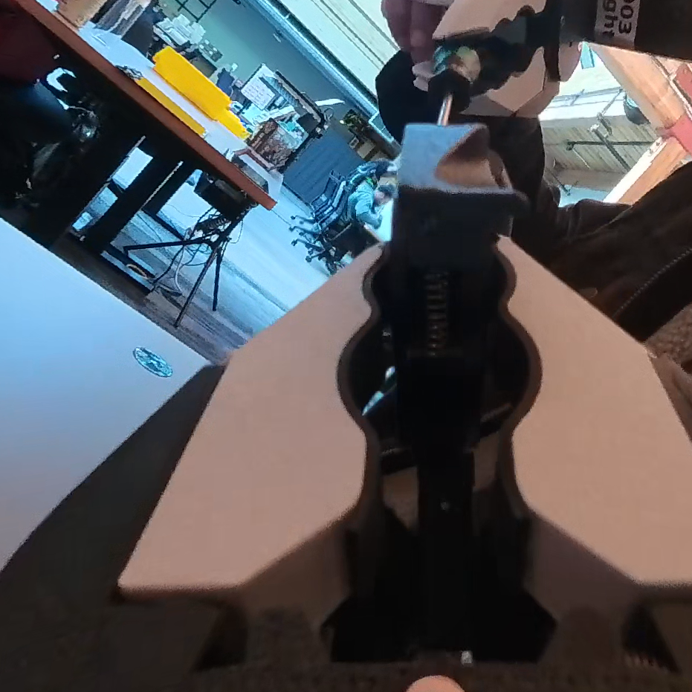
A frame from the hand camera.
distance from camera to the spring at (441, 309)?
Answer: The spring at (441, 309) sits about 11.8 centimetres away.
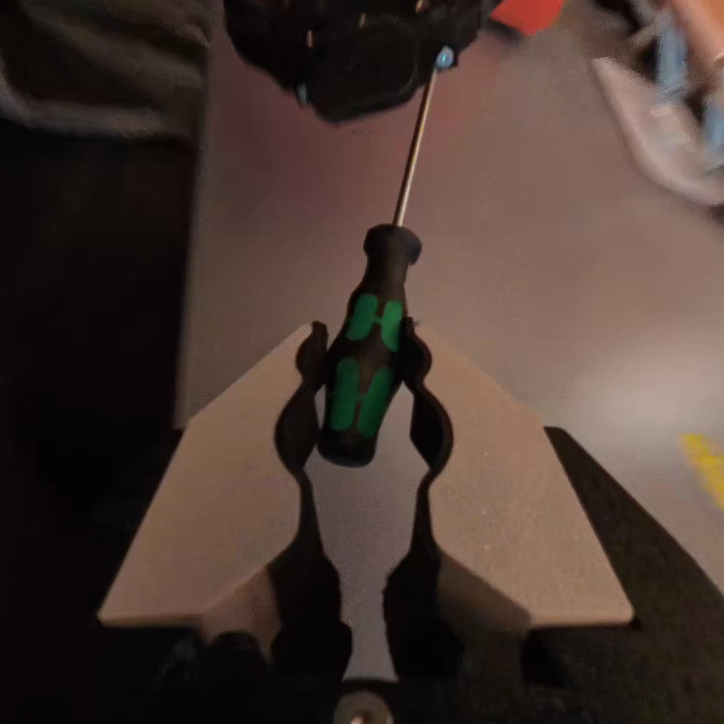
distance from camera to the small silver screw at (445, 58)?
Answer: The small silver screw at (445, 58) sits about 17.7 centimetres away.
